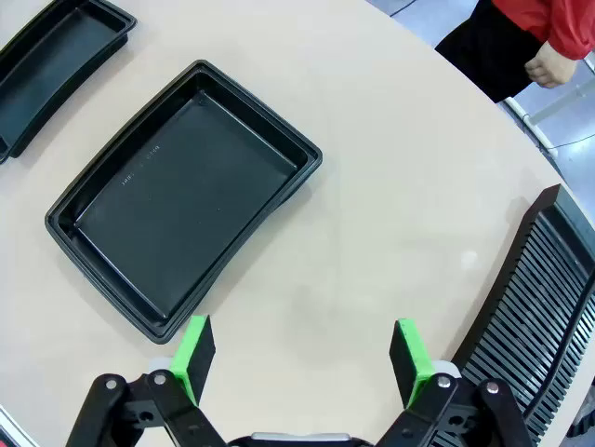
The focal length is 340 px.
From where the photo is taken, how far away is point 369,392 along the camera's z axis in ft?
0.845

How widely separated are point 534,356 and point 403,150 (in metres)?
0.256

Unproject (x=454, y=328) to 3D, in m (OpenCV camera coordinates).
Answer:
(0.147, 0.089, 0.278)

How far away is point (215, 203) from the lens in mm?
262

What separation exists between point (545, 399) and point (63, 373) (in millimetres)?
484

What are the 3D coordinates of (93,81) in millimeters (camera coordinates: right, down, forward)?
(-202, -149, 262)

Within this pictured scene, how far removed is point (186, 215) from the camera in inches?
10.13

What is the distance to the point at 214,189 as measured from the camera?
0.264 metres

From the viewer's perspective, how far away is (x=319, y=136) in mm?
286

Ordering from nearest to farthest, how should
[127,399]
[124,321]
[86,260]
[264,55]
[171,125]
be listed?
[127,399]
[86,260]
[124,321]
[171,125]
[264,55]

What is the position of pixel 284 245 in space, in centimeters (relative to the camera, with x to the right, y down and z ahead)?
(-1.0, 1.0, 26.6)

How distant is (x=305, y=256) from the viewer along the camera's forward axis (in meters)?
0.267

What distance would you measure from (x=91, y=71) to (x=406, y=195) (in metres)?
0.329

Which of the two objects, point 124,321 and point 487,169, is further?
point 487,169

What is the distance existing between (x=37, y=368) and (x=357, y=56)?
43.4cm

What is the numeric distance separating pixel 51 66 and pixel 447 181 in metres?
0.434

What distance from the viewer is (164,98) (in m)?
0.242

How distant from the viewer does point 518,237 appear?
298 mm

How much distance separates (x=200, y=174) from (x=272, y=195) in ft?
0.206

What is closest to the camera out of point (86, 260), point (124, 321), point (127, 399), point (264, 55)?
point (127, 399)

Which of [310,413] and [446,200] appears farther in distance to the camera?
[446,200]

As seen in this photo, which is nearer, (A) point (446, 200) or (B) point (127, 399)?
(B) point (127, 399)

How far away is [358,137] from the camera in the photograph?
0.291 metres
